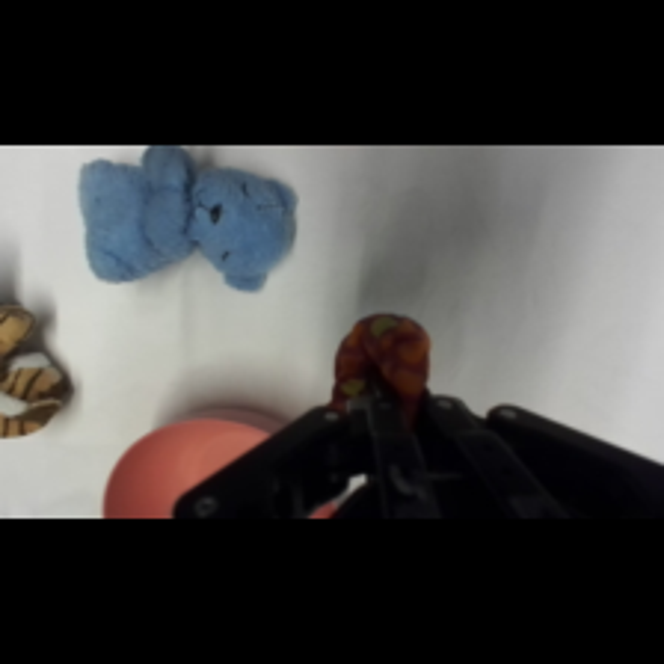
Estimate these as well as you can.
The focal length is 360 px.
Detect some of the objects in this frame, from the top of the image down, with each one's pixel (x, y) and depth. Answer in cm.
- blue teddy bear: [146, 217], 21.6 cm
- tiger striped plush toy: [31, 386], 27.5 cm
- pink bowl: [161, 466], 28.5 cm

